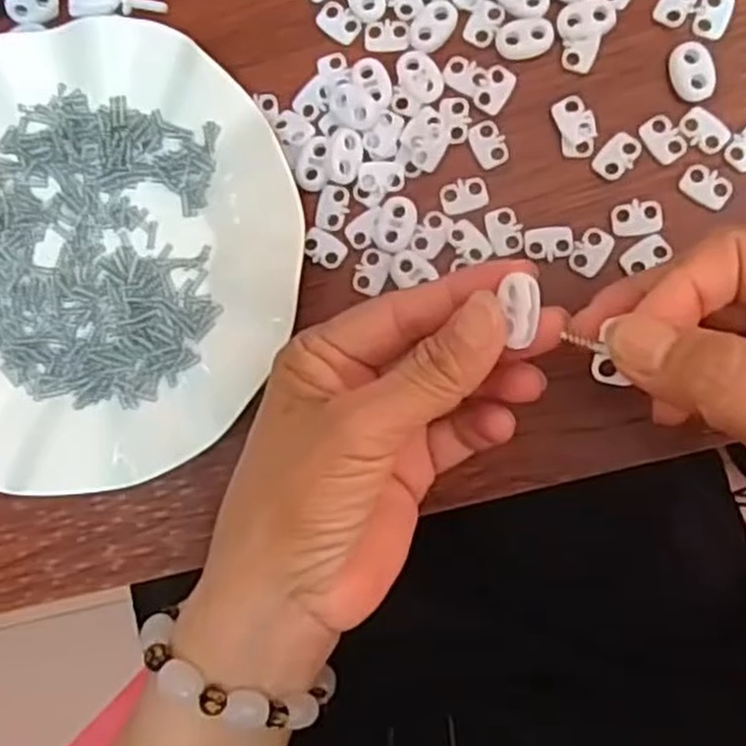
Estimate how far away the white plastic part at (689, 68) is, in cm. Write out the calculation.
Edge pixels: (690, 40), (690, 104)
Physical size ≈ 2.5 cm
Size in the image = 104 − 40 = 64 px
Focal length ≈ 790 px
Distance from the camera = focal length × physical size ÷ size in the image = 790 × 2.5 ÷ 64 = 30.9 cm
